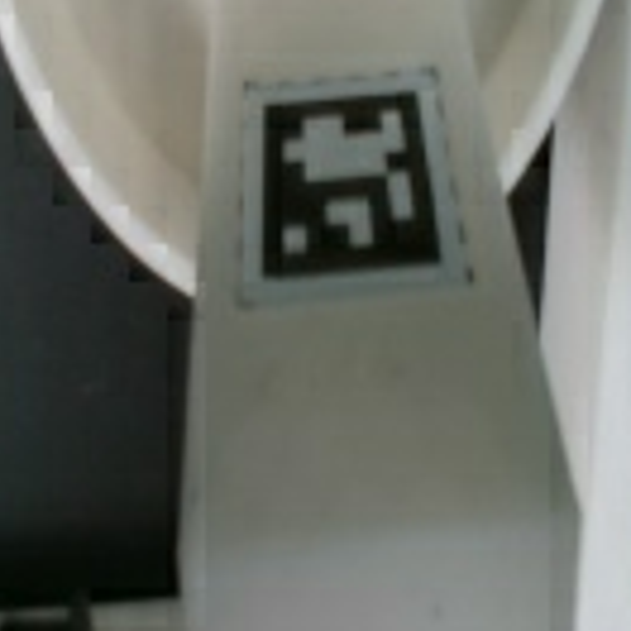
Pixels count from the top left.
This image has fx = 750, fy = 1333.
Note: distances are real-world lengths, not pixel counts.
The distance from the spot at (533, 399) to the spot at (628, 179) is 64 millimeters.
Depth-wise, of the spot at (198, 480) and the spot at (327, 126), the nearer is the spot at (198, 480).
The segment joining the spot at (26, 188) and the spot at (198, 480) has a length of 95 millimeters.
